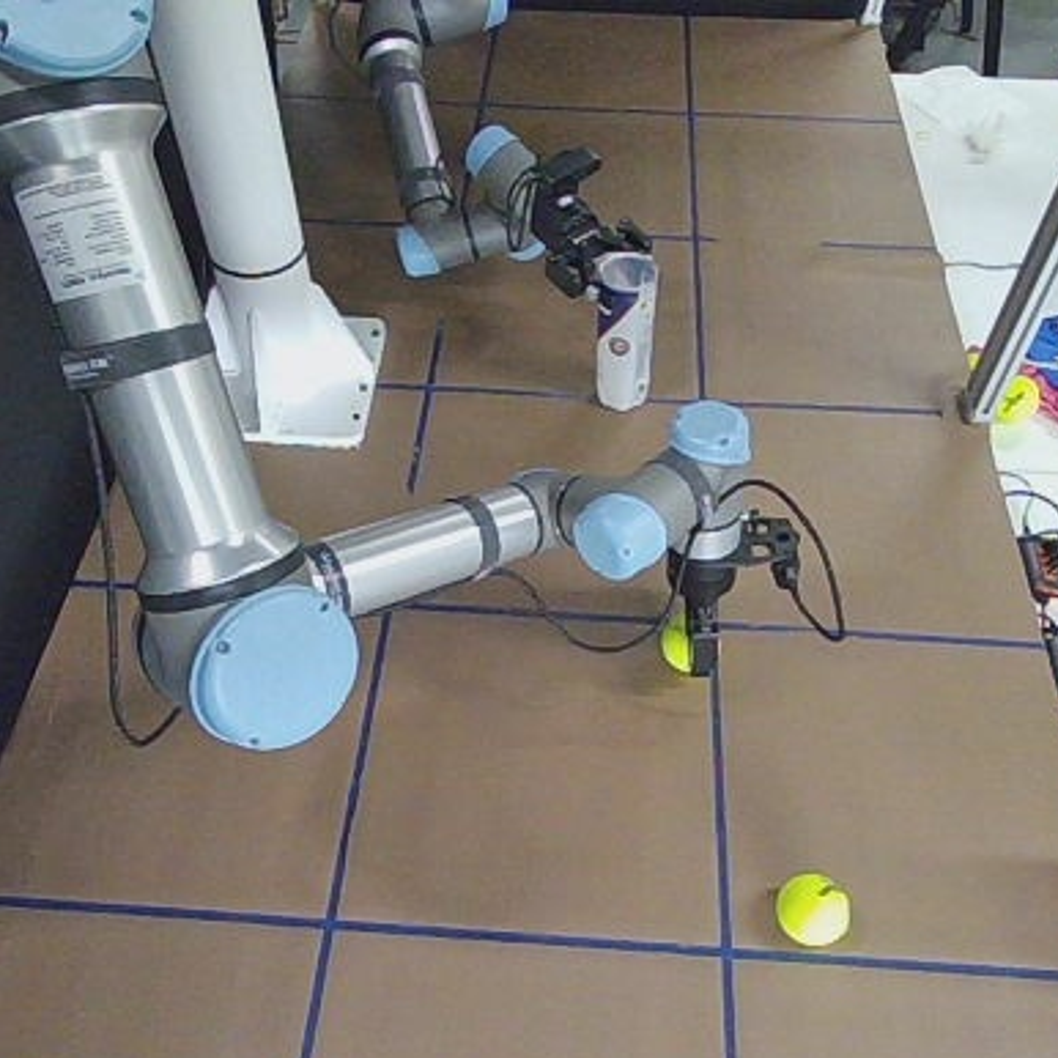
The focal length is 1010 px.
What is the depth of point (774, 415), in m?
1.451
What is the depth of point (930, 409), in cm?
146.0
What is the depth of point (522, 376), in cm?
150.4
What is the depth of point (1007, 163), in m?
2.031
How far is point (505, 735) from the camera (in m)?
1.151
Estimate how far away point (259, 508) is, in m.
0.679
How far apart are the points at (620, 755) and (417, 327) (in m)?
0.798
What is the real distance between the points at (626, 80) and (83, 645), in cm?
155.5
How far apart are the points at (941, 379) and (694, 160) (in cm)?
67.2
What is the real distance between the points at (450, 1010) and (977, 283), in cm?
156.1
